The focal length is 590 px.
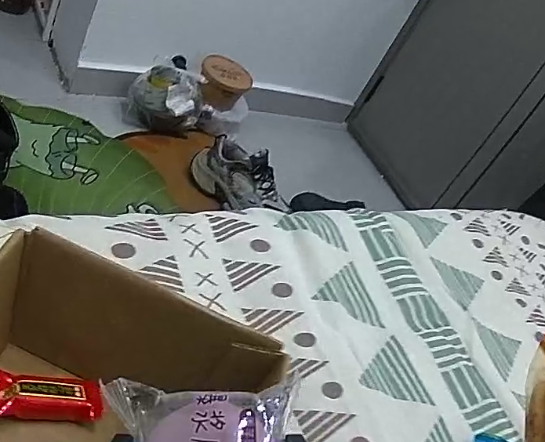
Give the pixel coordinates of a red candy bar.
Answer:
[42,398]

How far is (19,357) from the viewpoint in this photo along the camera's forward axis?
317mm

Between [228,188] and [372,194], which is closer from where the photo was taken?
[228,188]

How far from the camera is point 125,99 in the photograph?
1.411 meters

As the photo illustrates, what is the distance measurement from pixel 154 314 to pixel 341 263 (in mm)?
263

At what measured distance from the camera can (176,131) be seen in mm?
1359

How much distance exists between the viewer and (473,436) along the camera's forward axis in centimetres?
44.1

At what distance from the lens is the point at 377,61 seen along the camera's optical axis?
1753 millimetres

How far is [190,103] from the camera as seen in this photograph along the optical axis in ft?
4.263

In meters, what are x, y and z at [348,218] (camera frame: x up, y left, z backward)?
(0.004, -0.076, -0.581)

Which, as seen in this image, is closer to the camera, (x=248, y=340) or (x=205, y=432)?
(x=205, y=432)

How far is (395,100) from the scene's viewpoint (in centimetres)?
173.9

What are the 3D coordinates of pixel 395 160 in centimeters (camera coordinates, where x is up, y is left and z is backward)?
(18.8, -37.0, -173.1)

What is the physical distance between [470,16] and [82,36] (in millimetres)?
1026

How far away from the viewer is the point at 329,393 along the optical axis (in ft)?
1.309

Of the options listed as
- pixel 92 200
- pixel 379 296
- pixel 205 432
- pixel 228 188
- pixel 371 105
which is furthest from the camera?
pixel 371 105

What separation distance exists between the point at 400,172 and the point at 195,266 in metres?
1.374

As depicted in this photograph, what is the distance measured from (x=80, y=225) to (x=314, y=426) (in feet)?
0.722

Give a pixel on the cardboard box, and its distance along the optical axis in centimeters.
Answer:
[59, 302], 29.8 centimeters
